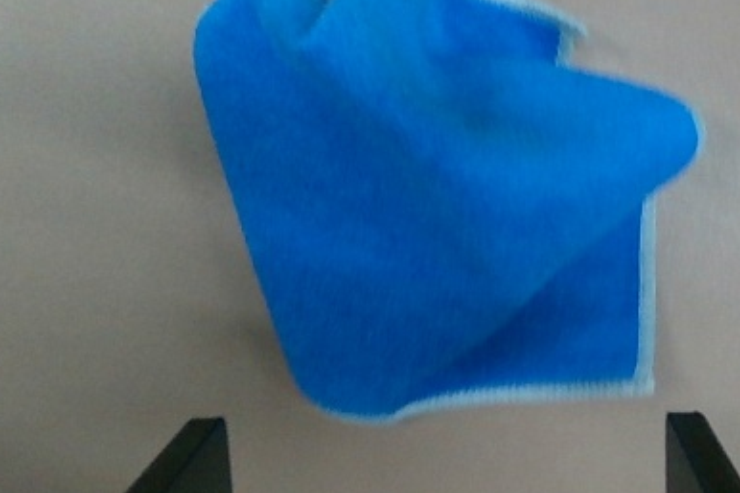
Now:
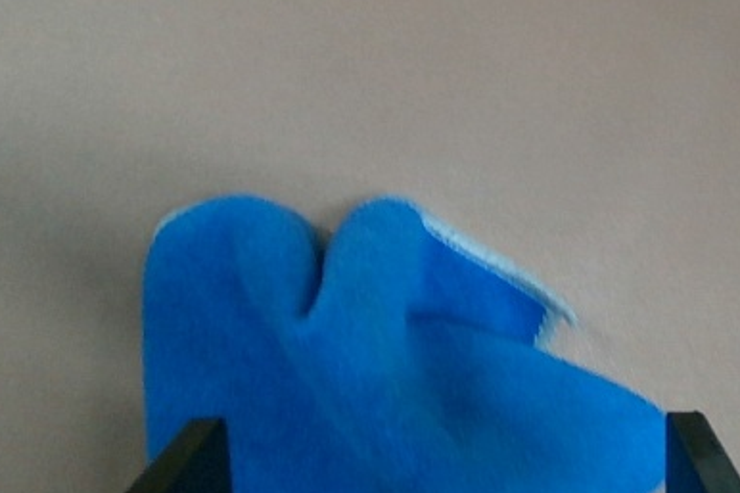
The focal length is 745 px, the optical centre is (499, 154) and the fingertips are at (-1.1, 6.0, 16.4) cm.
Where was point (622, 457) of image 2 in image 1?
[639, 137]
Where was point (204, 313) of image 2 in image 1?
[250, 83]
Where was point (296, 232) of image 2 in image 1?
out of view
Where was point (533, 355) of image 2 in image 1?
[551, 70]
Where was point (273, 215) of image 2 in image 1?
out of view
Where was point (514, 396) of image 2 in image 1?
[532, 100]
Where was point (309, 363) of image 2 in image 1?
[320, 73]
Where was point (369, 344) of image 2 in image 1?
[372, 53]
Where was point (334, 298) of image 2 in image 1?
[333, 18]
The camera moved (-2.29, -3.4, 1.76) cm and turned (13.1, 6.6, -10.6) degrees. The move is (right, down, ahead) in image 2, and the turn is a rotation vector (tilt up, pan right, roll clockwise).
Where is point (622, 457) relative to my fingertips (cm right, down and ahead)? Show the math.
Match in image 1: (639, 137)
Lens distortion: small
Without the rotation = (639, 137) rotated by (-13.1, -6.6, 10.6) degrees = (539, 326)
Shift in y = 326 - 457 = -131 px
Pixels from centre = 326 - 154 = 172 px
Depth = (focal length * move down - pixels from centre * move ahead) / shift = (745 * (-3.4) - 172 * 1.76) / (-131) = (-2533 - 302.72) / (-131) = -2835.72 / (-131) = 21.6 cm
Right of the camera = (x - centre x) * depth / focal length = (622 - 499) * 21.6 / 745 = 3.6 cm
Down from the camera = (y - centre y) * depth / focal length = (457 - 154) * 21.6 / 745 = 8.8 cm
From the fingertips = (right, down, depth) - fingertips = (3.6, 8.8, 21.6) - (-1.1, 6.0, 16.4) = (4.7, 2.8, 5.2) cm
Between the fingers? no
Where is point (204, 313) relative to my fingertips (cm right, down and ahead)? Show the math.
Match in image 1: (250, 83)
Lens distortion: small
Without the rotation = (250, 83) rotated by (-13.1, -6.6, 10.6) degrees = (154, 199)
Shift in y = 199 - 313 = -114 px
Pixels from centre = 199 - 154 = 45 px
Depth = (focal length * move down - pixels from centre * move ahead) / shift = (745 * (-3.4) - 45 * 1.76) / (-114) = (-2533 - 79.2) / (-114) = -2612.2 / (-114) = 22.9 cm
Right of the camera = (x - centre x) * depth / focal length = (204 - 499) * 22.9 / 745 = -9.1 cm
Down from the camera = (y - centre y) * depth / focal length = (313 - 154) * 22.9 / 745 = 4.9 cm
From the fingertips = (right, down, depth) - fingertips = (-9.1, 4.9, 22.9) - (-1.1, 6.0, 16.4) = (-8.0, -1.1, 6.5) cm
Between the fingers? no
